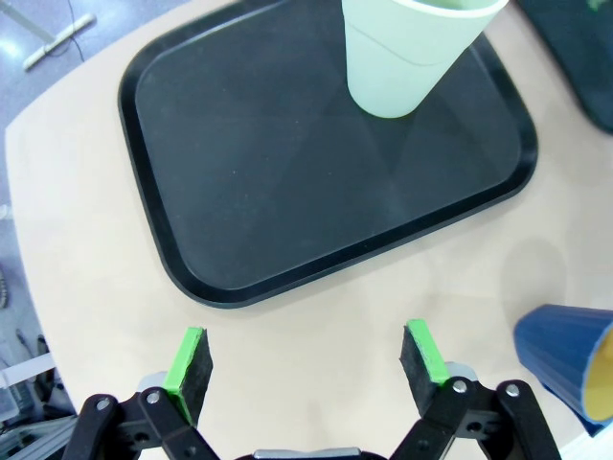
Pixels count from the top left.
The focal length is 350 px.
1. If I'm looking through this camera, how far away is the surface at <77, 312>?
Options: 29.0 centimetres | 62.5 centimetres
29.0 centimetres
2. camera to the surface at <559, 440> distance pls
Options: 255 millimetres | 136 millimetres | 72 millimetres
255 millimetres
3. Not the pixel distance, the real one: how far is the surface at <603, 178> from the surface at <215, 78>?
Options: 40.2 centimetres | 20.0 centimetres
40.2 centimetres
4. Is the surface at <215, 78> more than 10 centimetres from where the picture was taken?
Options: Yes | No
Yes
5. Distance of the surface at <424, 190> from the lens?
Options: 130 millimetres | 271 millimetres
271 millimetres
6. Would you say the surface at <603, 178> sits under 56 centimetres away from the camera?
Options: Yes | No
Yes
